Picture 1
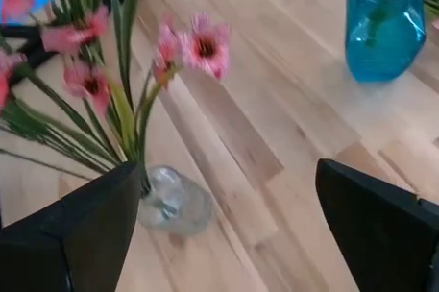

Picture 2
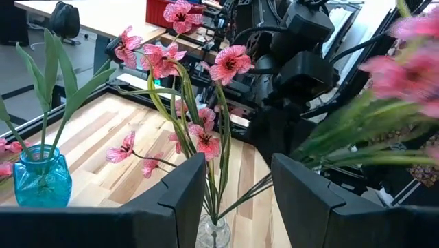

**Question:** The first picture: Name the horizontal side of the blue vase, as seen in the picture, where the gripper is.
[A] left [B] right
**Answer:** A

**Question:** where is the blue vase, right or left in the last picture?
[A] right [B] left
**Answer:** B

